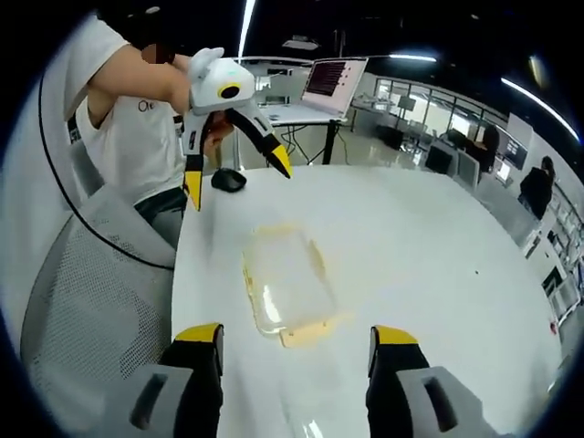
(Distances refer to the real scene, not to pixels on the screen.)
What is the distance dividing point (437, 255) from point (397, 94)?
6.15m

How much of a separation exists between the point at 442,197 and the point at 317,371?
0.69 metres

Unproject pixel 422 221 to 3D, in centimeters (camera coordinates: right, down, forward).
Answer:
(33.0, -3.1, 40.9)

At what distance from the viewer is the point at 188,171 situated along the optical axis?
7.89 inches

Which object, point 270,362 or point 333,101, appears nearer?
point 270,362

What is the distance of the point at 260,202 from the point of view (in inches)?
15.84

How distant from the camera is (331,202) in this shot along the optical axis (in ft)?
1.39

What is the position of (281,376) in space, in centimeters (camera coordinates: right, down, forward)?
(-1.3, 15.7, 16.9)

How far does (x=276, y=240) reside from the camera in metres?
0.32

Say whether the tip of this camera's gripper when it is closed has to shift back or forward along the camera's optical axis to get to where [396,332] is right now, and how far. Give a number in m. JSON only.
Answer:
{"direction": "back", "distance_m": 0.044}

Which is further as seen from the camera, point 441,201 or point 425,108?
point 425,108

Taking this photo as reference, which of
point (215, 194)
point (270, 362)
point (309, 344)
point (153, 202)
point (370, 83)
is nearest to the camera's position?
point (270, 362)

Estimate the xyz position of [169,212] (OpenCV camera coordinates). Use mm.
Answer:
(-398, -69, 524)

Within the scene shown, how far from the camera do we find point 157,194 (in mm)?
526

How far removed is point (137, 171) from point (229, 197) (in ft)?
1.38

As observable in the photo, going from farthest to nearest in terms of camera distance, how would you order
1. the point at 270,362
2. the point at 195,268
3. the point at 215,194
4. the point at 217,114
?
the point at 215,194 → the point at 195,268 → the point at 217,114 → the point at 270,362

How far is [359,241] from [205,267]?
265mm

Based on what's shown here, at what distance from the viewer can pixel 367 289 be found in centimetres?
26.2

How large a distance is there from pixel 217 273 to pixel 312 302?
0.14 meters

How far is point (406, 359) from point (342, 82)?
2.324 feet

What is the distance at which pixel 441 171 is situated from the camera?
287.1 cm

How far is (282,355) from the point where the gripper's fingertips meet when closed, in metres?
0.11

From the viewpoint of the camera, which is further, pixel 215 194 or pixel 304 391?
pixel 215 194

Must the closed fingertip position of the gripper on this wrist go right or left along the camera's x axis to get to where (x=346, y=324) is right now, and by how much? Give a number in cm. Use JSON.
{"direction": "right", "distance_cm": 5.7}

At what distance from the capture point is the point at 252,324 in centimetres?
21.4

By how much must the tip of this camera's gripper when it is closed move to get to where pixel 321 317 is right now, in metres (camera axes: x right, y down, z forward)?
(0.025, 0.052, 0.101)

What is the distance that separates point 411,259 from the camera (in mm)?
310
